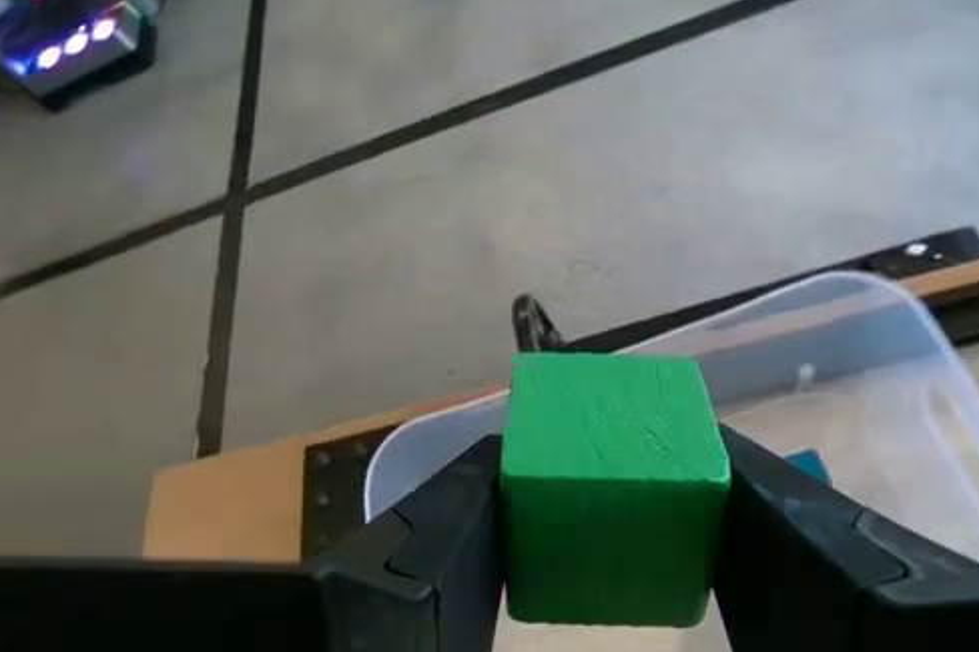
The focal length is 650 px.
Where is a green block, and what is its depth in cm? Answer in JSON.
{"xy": [616, 466], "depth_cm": 8.5}
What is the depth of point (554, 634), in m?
0.269
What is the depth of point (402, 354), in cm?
140.1
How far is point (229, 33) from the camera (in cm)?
224.5
